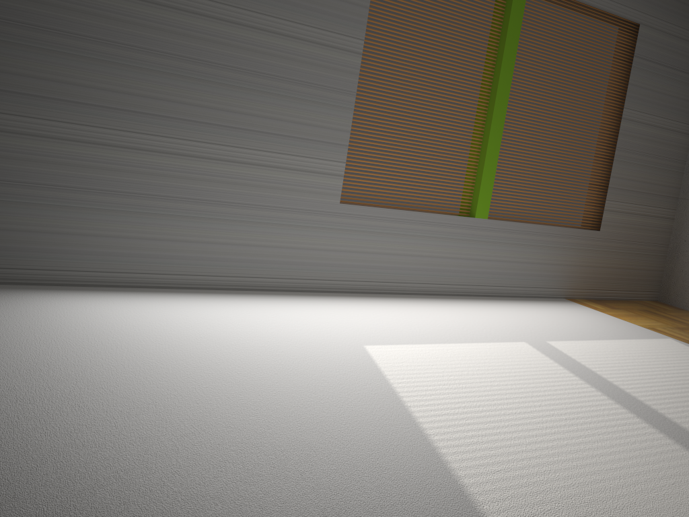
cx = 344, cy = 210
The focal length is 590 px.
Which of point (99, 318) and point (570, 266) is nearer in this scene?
point (99, 318)

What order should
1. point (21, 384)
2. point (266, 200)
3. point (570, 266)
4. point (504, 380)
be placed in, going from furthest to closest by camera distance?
point (570, 266) > point (266, 200) > point (504, 380) > point (21, 384)

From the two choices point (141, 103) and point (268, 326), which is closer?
point (268, 326)

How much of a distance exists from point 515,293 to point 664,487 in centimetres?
310

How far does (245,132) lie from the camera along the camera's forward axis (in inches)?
154

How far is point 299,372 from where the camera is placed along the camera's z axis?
108 inches

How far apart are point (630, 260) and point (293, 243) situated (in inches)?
143

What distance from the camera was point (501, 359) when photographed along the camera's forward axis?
340 centimetres

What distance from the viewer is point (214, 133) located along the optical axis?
381 cm

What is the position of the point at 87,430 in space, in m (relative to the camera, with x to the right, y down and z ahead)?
(-0.85, 0.72, 1.96)

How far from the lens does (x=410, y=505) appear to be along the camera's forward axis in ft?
5.96

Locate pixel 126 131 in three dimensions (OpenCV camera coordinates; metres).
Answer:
(-1.31, -0.47, 3.56)

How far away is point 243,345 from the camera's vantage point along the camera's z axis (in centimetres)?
300

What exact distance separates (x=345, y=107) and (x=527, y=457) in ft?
8.72

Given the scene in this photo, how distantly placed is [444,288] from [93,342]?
9.54 ft

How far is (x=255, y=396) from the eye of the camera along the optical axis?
7.94 feet

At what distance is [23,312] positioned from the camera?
118 inches

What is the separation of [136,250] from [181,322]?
742 mm

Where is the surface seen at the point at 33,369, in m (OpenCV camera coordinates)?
(-1.23, 0.63, 2.35)

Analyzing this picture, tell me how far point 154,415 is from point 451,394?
4.40 feet

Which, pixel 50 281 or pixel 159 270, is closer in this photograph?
pixel 50 281

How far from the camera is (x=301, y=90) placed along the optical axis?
4033mm

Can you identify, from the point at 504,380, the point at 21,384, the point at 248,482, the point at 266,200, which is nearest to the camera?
the point at 248,482
